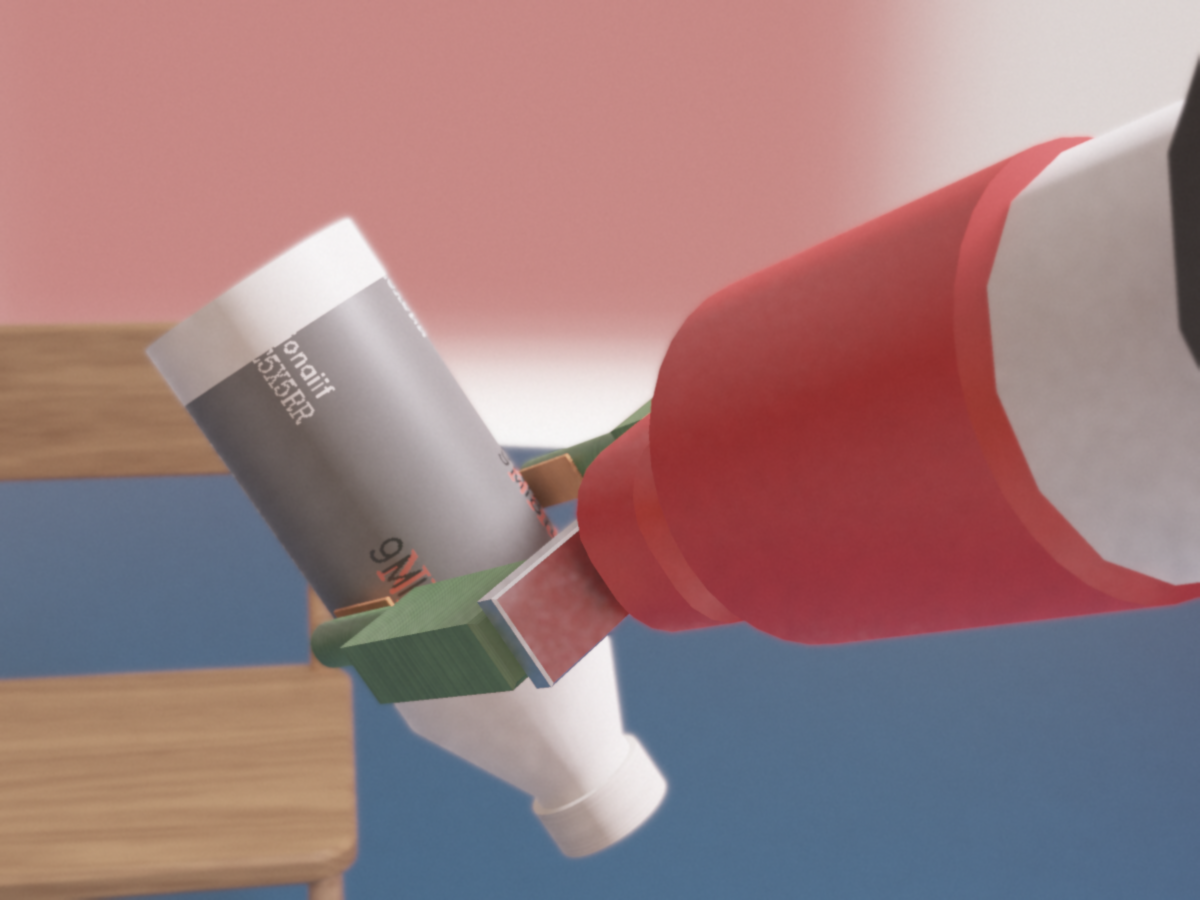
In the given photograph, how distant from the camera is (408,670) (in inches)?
11.01

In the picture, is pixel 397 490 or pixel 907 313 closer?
pixel 907 313

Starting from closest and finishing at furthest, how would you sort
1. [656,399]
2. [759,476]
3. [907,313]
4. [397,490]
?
[907,313], [759,476], [656,399], [397,490]

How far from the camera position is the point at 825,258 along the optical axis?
21.2 cm

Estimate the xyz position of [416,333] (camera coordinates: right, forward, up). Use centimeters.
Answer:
(-4.2, 34.8, 2.6)

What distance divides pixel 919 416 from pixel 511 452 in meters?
4.080

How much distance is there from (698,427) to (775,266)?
0.092 feet

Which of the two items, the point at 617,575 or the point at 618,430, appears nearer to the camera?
the point at 617,575

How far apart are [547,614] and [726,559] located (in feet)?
0.130

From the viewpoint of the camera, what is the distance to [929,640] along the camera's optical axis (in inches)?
118.44

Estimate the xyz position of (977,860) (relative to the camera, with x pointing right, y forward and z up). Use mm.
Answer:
(544, 2219, -592)

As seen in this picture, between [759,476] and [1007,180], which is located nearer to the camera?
[1007,180]

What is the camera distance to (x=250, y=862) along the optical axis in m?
1.321

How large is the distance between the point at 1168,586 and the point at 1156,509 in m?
0.022

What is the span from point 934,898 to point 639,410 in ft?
6.371

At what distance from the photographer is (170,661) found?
284.9 cm

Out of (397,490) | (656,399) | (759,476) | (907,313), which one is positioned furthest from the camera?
(397,490)

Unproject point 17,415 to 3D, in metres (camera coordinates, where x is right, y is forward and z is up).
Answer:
(-0.597, 1.576, 0.035)

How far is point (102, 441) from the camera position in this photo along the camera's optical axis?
1598 millimetres

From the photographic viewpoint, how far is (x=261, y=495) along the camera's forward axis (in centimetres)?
34.2

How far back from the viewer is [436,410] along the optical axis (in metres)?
0.341

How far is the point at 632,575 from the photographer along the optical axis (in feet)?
0.808

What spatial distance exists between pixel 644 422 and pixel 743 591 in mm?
42
